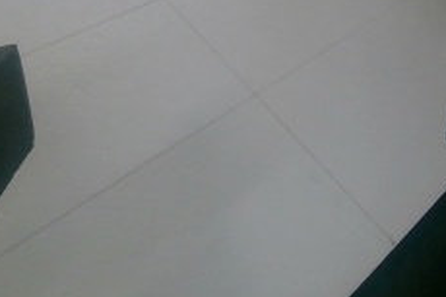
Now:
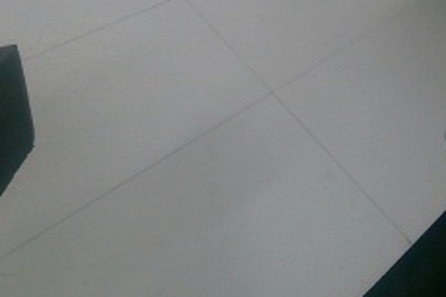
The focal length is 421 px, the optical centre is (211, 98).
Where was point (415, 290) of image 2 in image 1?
[400, 291]
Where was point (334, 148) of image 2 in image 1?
[318, 150]
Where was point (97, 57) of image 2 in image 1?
[78, 61]
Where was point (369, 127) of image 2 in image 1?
[352, 128]
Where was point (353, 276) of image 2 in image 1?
[338, 279]
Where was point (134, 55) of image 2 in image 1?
[116, 58]
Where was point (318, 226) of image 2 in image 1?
[303, 229]
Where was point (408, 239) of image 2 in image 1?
[392, 240]
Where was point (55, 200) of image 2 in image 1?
[35, 209]
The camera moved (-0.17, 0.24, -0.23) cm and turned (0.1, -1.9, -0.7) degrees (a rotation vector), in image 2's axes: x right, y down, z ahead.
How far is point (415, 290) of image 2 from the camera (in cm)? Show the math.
Same point in image 1: (400, 291)
Lens distortion: small
Without the rotation = (400, 291) rotated by (-0.1, 1.9, 0.7) degrees = (415, 297)
Shift in y = 297 − 290 = 7 px, too small to triangulate
Depth ≈ 19.6 cm
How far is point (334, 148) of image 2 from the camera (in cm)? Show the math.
Same point in image 1: (318, 150)
Lens distortion: small
Without the rotation = (318, 150) rotated by (-0.1, 1.9, 0.7) degrees = (332, 153)
Shift in y = 153 − 148 = 5 px, too small to triangulate
Depth ≈ 23.2 cm
